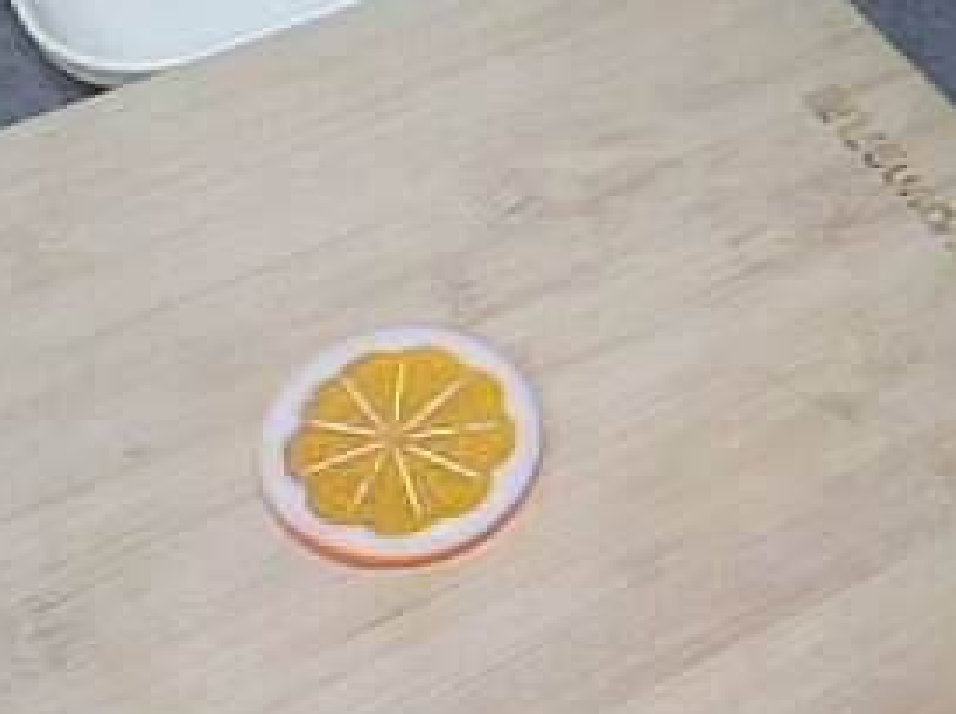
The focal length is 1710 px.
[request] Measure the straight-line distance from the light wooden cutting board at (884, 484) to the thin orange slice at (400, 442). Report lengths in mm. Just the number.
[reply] 97
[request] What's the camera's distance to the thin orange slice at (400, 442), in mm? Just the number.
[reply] 346
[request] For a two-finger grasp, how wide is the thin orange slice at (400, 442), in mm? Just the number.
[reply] 56
